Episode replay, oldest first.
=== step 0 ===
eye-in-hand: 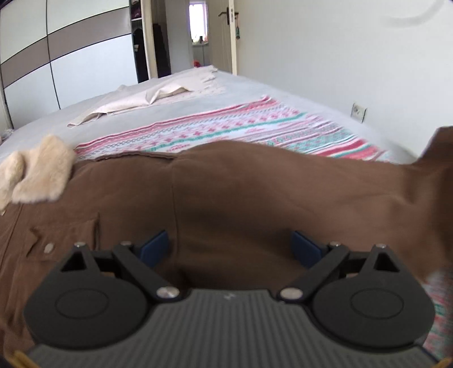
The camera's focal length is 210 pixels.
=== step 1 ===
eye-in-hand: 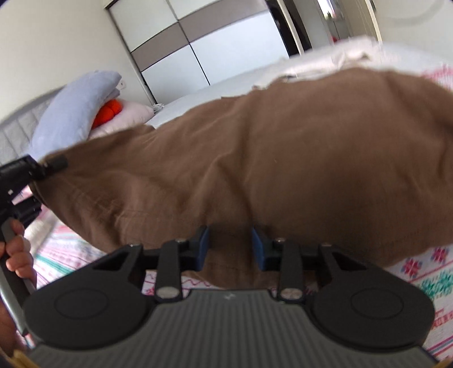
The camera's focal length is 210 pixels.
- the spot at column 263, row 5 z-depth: 1349 mm
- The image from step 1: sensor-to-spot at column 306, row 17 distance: 2327 mm
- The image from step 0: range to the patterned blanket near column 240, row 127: 322 mm
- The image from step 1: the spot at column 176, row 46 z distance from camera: 1780 mm
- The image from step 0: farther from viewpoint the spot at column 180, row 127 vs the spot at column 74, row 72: The spot at column 74, row 72
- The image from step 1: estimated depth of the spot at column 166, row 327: 45 mm
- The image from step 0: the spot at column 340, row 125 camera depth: 309 mm
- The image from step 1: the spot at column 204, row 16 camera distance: 1524 mm
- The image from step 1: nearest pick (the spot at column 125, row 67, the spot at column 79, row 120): The spot at column 79, row 120
